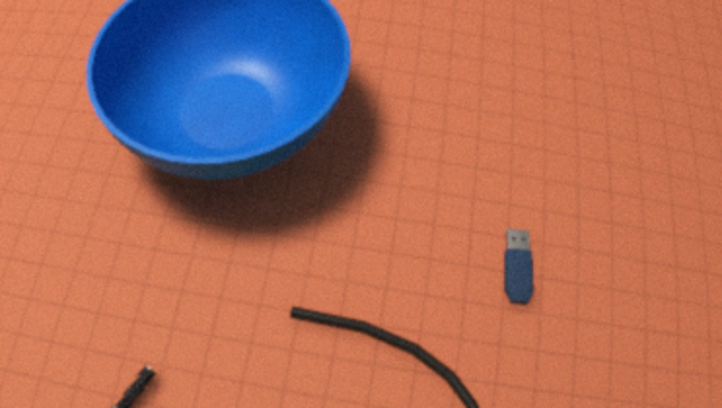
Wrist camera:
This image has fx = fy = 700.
[request] Can you estimate how far the bowl at <218, 70> is from pixel <549, 121>? Answer in a sentence.
[reply] They're about 0.195 meters apart.
[request] how far apart pixel <676, 111> and the USB stick at <518, 267>
Tell me briefly.
[reply] Close to 0.166 meters.
[request] what is distance between pixel <306, 92> and pixel <296, 34>
Tell me briefly.
[reply] Estimated: 0.036 meters.
[request] Give me the range from the camera to the USB stick at <518, 267>. Tell me briefly.
[reply] Depth: 0.343 meters.
[request] Find the depth of pixel <549, 121>. Answer in a sentence.
[reply] That's 0.398 meters.
